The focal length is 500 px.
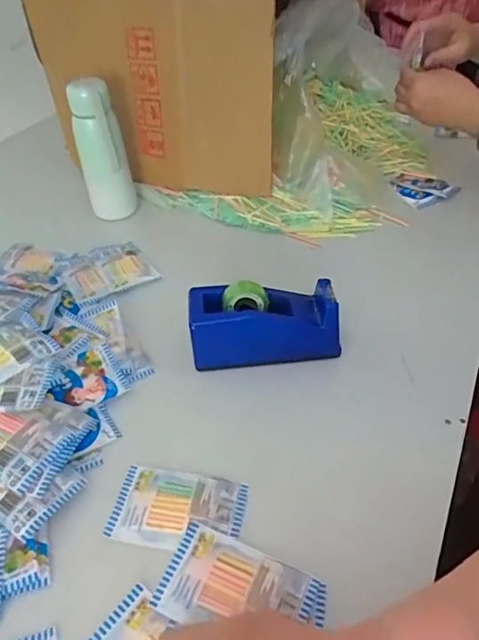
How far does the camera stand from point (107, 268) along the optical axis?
0.641 metres

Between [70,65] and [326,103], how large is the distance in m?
0.432

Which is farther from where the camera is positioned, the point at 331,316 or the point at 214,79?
the point at 214,79

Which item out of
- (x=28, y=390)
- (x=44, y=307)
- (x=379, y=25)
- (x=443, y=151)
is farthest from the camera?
(x=379, y=25)

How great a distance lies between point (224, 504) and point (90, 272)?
36.1 cm

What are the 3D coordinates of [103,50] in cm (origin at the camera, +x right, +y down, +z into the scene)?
(-18.4, -36.4, 67.6)

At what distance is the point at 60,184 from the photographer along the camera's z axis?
853 millimetres

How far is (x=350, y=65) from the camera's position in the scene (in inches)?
33.68

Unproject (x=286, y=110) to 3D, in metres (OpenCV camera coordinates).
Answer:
(0.063, -0.282, 0.674)

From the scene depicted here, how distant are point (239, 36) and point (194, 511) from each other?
524mm

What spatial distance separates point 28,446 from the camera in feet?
1.356

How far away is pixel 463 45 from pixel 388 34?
746 mm

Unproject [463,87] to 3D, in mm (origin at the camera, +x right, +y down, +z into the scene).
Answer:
(305, -315, 680)

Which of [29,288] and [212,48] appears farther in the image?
[212,48]

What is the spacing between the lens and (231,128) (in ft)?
2.264

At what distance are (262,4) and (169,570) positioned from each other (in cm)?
56.5

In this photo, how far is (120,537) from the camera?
384mm

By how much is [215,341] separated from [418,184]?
0.446 metres

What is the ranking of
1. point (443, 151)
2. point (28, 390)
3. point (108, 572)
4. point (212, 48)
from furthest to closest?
point (443, 151)
point (212, 48)
point (28, 390)
point (108, 572)

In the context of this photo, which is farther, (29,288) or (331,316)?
(29,288)

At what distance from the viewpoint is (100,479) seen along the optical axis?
42.7 centimetres

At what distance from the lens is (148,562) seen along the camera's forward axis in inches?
14.60

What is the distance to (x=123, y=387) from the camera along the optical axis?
1.603 ft
